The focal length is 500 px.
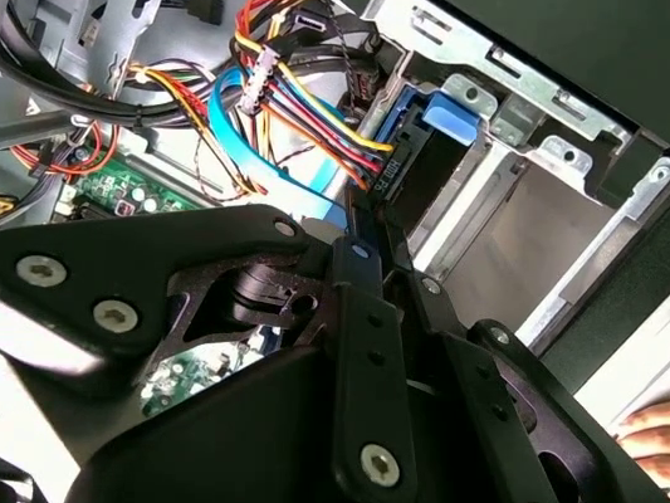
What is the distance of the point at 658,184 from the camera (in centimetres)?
14.4

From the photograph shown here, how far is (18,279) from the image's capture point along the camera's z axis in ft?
0.217

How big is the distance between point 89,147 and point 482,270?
0.819 feet

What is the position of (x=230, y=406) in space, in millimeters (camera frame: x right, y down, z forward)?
(-15, 23, 72)

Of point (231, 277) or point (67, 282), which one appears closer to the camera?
point (67, 282)

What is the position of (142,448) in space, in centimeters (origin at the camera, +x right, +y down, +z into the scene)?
(-2.4, 2.4, 6.0)

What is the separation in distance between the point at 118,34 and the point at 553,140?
20.8cm

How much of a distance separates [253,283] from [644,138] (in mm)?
115

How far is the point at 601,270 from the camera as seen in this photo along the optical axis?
153 millimetres

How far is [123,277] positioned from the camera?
76 mm

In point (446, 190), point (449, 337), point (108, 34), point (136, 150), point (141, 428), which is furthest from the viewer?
point (136, 150)

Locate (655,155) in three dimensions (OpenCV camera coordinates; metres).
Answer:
(0.090, -0.027, 0.139)

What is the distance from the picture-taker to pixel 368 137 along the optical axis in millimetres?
165

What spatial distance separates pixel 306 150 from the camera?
307mm

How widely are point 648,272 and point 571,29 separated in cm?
7.4

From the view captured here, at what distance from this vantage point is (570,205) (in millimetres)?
217

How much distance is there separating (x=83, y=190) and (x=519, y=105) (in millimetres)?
274

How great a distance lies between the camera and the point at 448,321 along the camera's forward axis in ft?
0.382

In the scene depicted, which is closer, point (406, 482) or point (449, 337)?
point (406, 482)

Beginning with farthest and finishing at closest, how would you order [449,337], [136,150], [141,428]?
1. [136,150]
2. [449,337]
3. [141,428]

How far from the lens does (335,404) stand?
72mm

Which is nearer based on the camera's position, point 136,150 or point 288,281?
point 288,281

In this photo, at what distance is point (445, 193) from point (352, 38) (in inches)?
4.32
